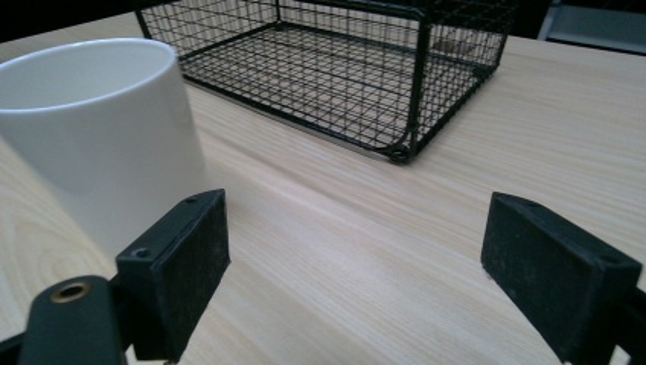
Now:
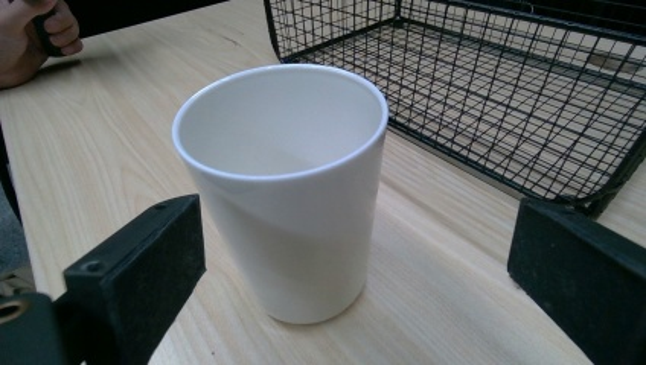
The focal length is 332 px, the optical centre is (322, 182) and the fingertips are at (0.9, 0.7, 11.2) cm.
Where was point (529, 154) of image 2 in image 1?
[371, 118]
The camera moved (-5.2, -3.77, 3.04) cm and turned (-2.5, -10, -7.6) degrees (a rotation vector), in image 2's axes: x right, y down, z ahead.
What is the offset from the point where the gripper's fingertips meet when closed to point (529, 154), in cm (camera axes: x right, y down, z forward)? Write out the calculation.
In image 1: (371, 118)
Lens distortion: small
Corrected for the turn = (371, 118) rotated by (2.5, 10, 7.6) degrees = (443, 111)
Disparity in x = 443 - 529 = -86 px
Pixels from centre = 443 - 322 = 121 px
Depth = (focal length × move right - pixels from centre × move ahead) / disparity = (332 × (-5.2) - 121 × 3.04) / (-86) = (-1726.4 - 367.84) / (-86) = -2094.24 / (-86) = 24.4 cm
Right of the camera = (x - centre x) × depth / focal length = (529 - 322) × 24.4 / 332 = 15.2 cm
Down from the camera = (y - centre y) × depth / focal length = (154 - 182) × 24.4 / 332 = -2.1 cm
From the fingertips = (right, down, depth) - fingertips = (15.2, -2.1, 24.4) - (0.9, 0.7, 11.2) = (14.3, -2.8, 13.2) cm
Would the fingertips close on that exact spot? no
